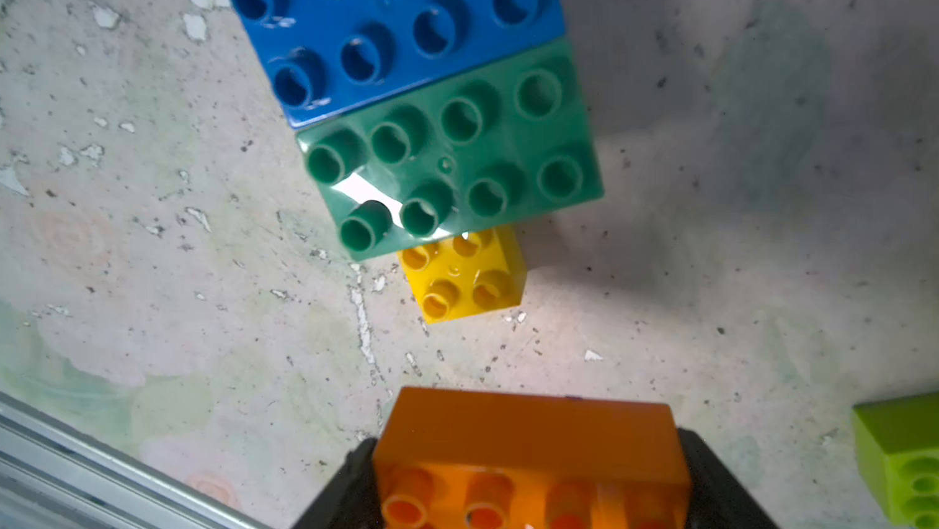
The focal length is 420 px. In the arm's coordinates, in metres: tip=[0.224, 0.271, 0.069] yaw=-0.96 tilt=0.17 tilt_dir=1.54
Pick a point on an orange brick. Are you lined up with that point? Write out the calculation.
Orange brick: pixel (523, 427)
Going straight down, the gripper lands at: (520, 450)
Offset right in the image ≈ 0.001 m
Offset up in the image ≈ 0.012 m
Image right, in the arm's axes = (cos(yaw), sin(yaw)) = (cos(-0.96), sin(-0.96)) = (0.574, -0.819)
Image up, in the arm's axes = (-sin(yaw), cos(yaw)) = (0.819, 0.574)
Move = offset right * image right + offset up * image up = 0.001 * (0.574, -0.819) + 0.012 * (0.819, 0.574) = (0.010, 0.006) m
Target = tip + move = (0.224, 0.271) + (0.010, 0.006) = (0.234, 0.277) m
Length of the move = sqrt(0.010^2 + 0.006^2) = 0.012 m
Lined up (within 0.02 m)? 0.012 < 0.02, so yes
